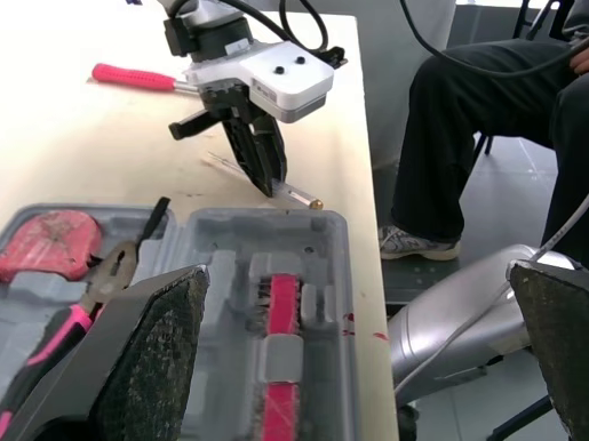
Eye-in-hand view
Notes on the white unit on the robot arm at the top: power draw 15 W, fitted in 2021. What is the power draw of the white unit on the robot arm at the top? The white unit's power draw is 15 W.
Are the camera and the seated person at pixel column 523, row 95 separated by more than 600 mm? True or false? True.
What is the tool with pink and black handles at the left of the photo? A pair of pliers
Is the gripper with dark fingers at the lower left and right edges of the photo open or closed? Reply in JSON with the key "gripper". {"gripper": "open"}
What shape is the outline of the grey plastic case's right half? Rectangular with rounded corners
